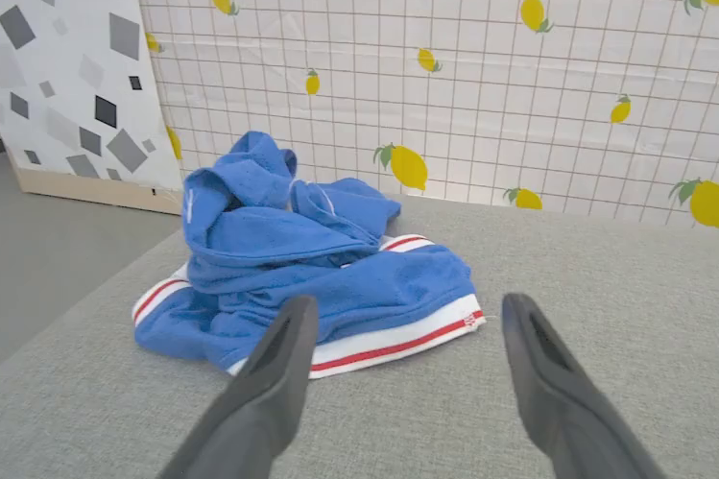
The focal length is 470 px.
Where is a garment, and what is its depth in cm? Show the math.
Position in the image: (283, 234)
Endpoints: (184, 232), (447, 340)
Size in pixels = sqrt((447 - 184)^2 + (340 - 232)^2) = 284 px
True size: about 15.6 cm
Distance from the camera = focal length * true size / size in pixels = 470 * 15.6 / 284 = 25.8 cm
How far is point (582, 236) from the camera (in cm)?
39.5
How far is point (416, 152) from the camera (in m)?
0.936
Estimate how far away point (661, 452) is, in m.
0.211
